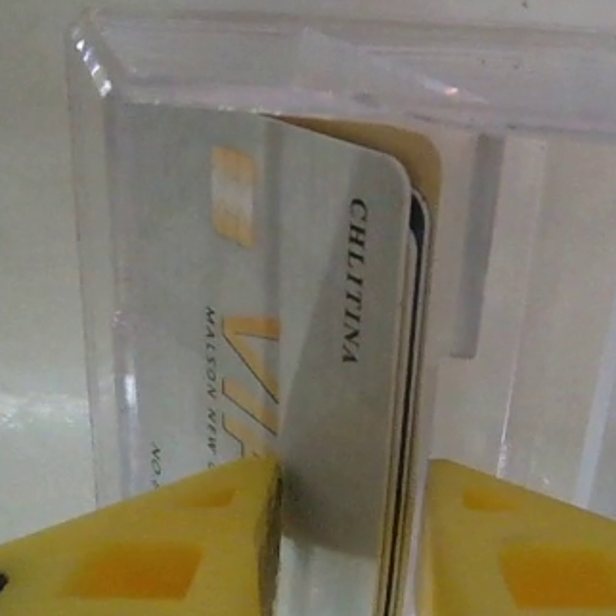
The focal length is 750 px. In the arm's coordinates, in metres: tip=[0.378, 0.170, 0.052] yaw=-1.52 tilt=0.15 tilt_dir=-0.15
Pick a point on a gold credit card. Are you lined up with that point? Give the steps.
Gold credit card: pixel (274, 255)
Spot straight below the gripper: (347, 494)
Offset right in the image ≈ -0.008 m
Offset up in the image ≈ 0.032 m
Image right, in the arm's axes = (cos(yaw), sin(yaw)) = (cos(-1.52), sin(-1.52)) = (0.051, -0.999)
Image up, in the arm's axes = (-sin(yaw), cos(yaw)) = (0.999, 0.051)
Move = offset right · image right + offset up · image up = -0.008 · (0.051, -0.999) + 0.032 · (0.999, 0.051) = (0.032, 0.010) m
Goal = tip + move = (0.378, 0.170) + (0.032, 0.010) = (0.410, 0.180) m
Distance to move = √(0.032² + 0.010²) = 0.034 m
Lined up (within 0.02 m)? 0.034 ≥ 0.02, so no
